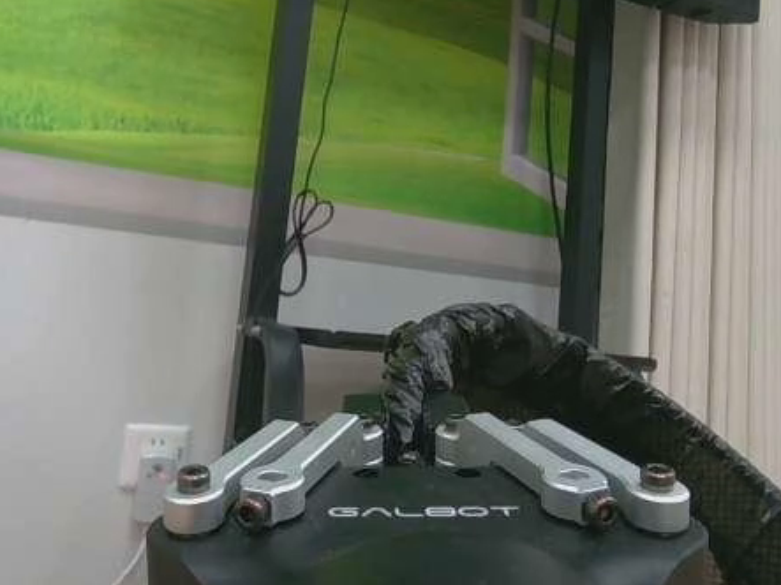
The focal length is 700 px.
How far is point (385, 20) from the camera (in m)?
1.113
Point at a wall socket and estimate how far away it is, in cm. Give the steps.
Location: (145, 439)
Edge pixels: (123, 455), (183, 458)
Apparent size = √((183 - 123)² + (458 - 455)²) = 60 px
Actual size ≈ 7.8 cm
Distance = focal length · actual size / apparent size = 700 · 7.8 / 60 = 91.0 cm
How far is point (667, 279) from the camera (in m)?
1.122
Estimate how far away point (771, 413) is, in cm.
118.5
